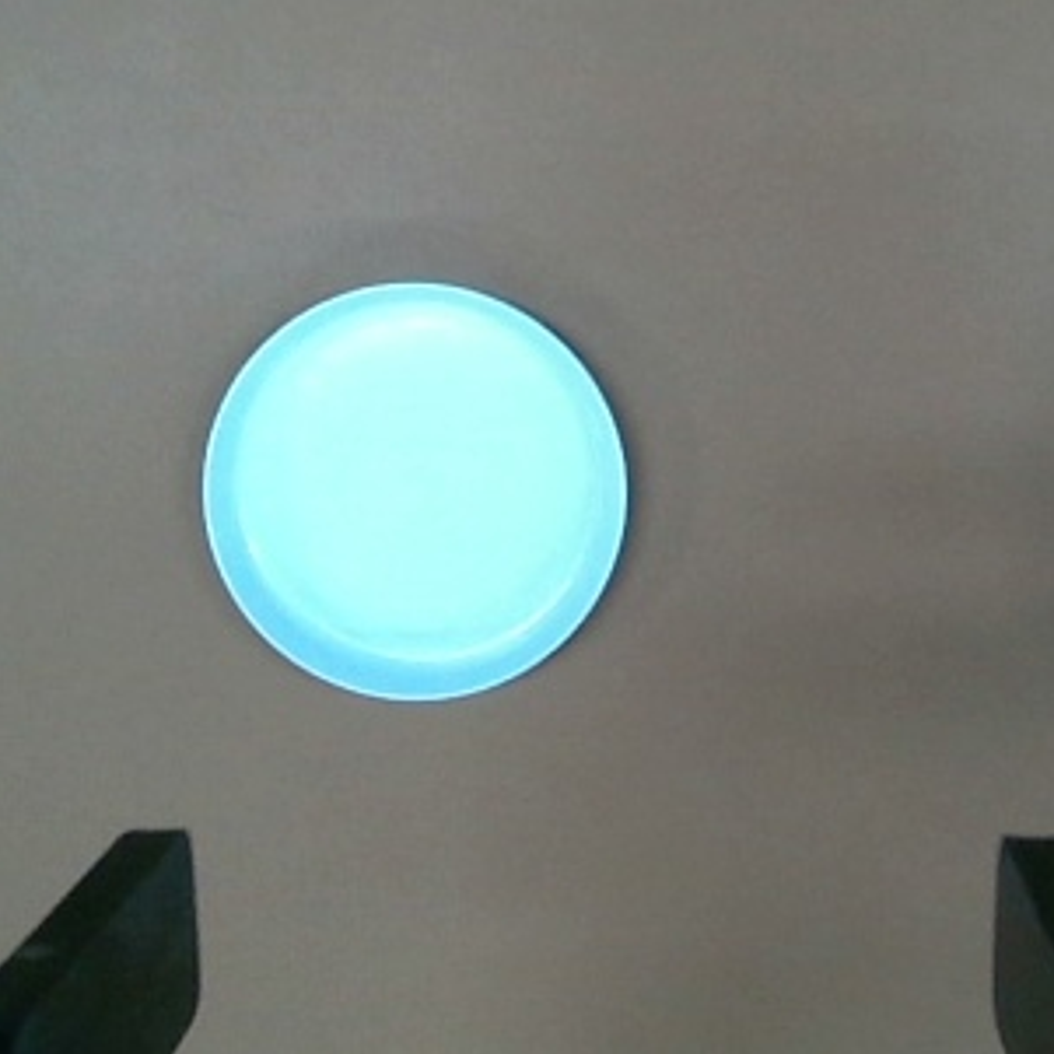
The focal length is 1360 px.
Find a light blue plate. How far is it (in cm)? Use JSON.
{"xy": [414, 481], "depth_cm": 61.2}
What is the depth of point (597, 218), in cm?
61.1
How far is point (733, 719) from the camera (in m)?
0.63
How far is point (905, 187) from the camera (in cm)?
61.5
